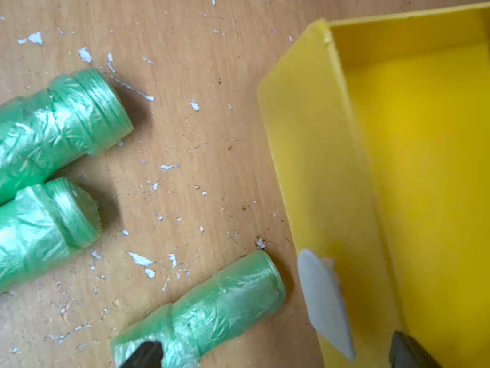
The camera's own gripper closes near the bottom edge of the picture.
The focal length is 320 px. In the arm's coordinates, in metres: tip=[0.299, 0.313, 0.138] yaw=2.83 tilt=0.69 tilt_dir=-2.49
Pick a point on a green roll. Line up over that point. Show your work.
Green roll: at (218, 311)
Where the gripper would land: (189, 272)
Error right in the picture: about 0.011 m
Error up in the picture: about -0.015 m
Picture right, in the arm's axes = (cos(yaw), sin(yaw)) = (cos(2.83), sin(2.83)) = (-0.952, 0.307)
Picture up, in the arm's axes = (-sin(yaw), cos(yaw)) = (-0.307, -0.952)
Move = error right * picture right + error up * picture up = 0.011 * (-0.952, 0.307) + (-0.015) * (-0.307, -0.952) = (-0.006, 0.018) m
New position = tip + move = (0.299, 0.313) + (-0.006, 0.018) = (0.293, 0.331) m
Distance to move = sqrt((-0.006)^2 + 0.018^2) = 0.019 m
Lined up to begin with (within 0.02 m)? 0.019 < 0.02, so yes
